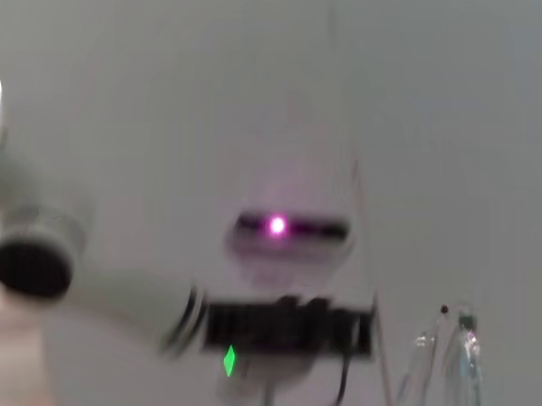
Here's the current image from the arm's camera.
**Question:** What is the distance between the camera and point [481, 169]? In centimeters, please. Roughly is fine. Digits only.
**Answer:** 82

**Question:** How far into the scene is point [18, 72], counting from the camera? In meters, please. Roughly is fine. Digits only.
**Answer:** 0.84

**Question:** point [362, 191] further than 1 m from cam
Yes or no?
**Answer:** No.

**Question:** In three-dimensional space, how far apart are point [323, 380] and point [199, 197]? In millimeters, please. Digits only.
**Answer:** 271

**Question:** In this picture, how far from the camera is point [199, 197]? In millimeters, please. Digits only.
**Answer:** 838

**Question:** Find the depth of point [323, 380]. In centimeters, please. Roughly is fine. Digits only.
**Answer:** 85

